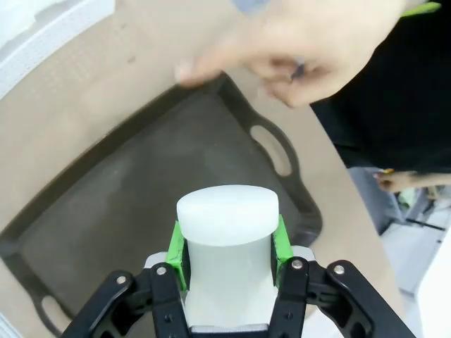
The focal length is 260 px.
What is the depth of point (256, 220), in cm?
11.3
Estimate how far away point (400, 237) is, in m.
1.42
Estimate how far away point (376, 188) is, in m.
1.58
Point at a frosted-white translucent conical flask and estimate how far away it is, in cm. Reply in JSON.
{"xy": [229, 222], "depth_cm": 11.1}
